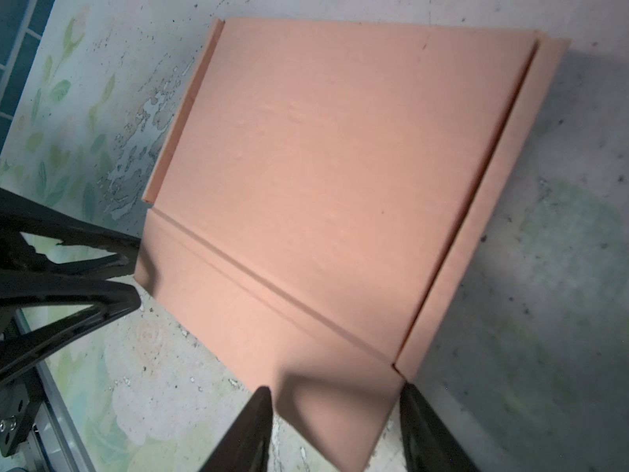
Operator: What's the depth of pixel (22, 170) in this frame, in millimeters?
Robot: Approx. 369 mm.
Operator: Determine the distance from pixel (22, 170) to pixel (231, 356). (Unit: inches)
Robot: Approx. 17 in.
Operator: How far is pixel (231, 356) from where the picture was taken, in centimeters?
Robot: Approx. 11 cm.
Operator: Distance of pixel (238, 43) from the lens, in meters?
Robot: Approx. 0.14 m.
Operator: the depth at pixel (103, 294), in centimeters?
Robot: Approx. 13 cm.
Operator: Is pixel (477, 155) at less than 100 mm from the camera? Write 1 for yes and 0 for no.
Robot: 1
